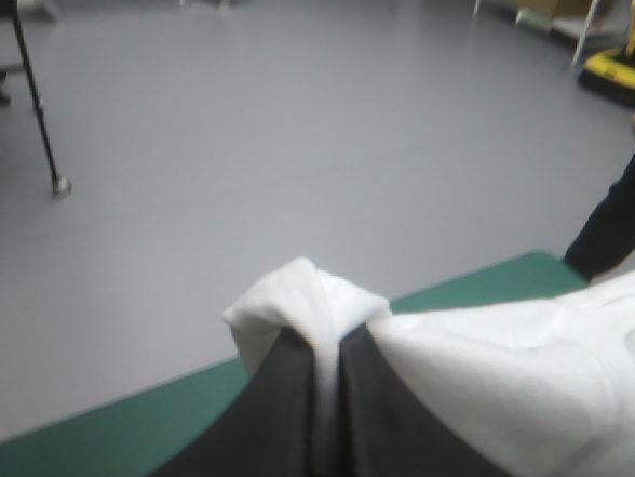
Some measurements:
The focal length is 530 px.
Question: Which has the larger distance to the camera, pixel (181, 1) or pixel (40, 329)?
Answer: pixel (181, 1)

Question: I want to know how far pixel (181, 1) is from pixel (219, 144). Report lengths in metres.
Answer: 1.51 m

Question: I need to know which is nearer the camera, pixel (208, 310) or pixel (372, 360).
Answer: pixel (372, 360)

